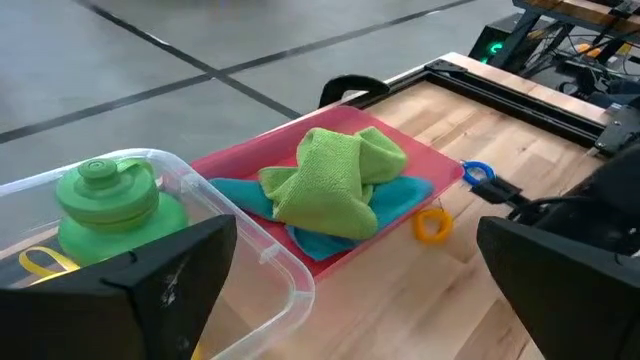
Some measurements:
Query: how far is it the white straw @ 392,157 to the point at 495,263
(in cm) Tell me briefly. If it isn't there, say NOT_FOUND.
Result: NOT_FOUND
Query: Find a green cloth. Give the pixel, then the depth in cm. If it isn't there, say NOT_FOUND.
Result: 336,175, 29.0 cm
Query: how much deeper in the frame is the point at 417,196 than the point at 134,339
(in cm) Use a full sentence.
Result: With the point at 134,339 set to zero depth, the point at 417,196 sits at 33.8 cm.
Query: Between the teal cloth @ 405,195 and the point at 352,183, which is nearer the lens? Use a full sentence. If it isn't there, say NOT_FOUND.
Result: Between the point at 352,183 and the teal cloth @ 405,195, the one more in the foreground is the point at 352,183.
